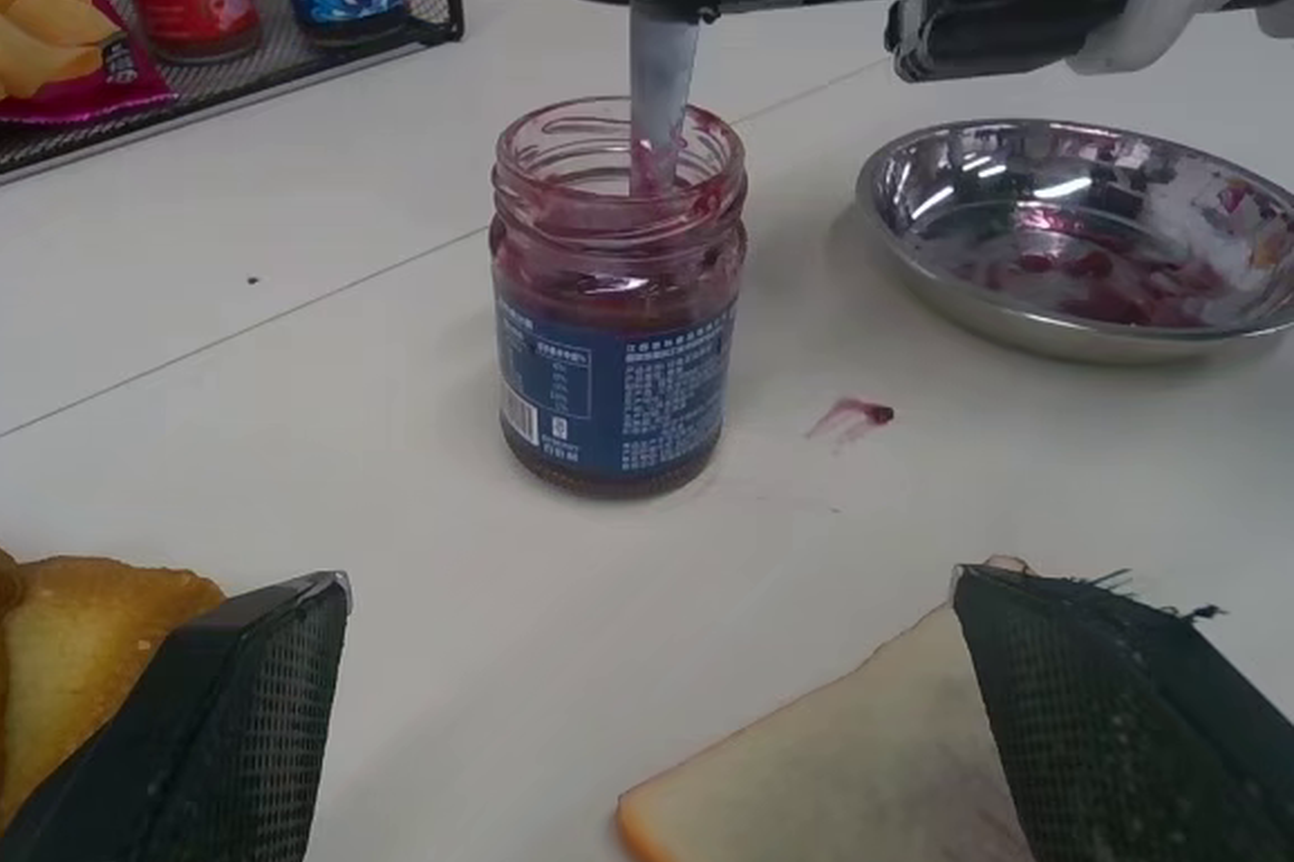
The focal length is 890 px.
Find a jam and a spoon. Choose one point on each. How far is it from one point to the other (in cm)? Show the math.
Jam: at (616, 265), depth ≈ 17.5 cm
Spoon: at (657, 86), depth ≈ 18.1 cm
Gap in the image plane ≈ 4.0 cm
Depth gap = 18.1 − 17.5 = 0.6 cm
Straight-line distance = √(gap in the image plane² + depth gap²) = √(4.0² + 0.6²) = 4.0 cm
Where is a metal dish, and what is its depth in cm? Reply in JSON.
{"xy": [1080, 204], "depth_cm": 30.7}
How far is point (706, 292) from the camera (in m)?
0.184
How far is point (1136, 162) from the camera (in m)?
0.302
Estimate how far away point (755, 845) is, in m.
0.147
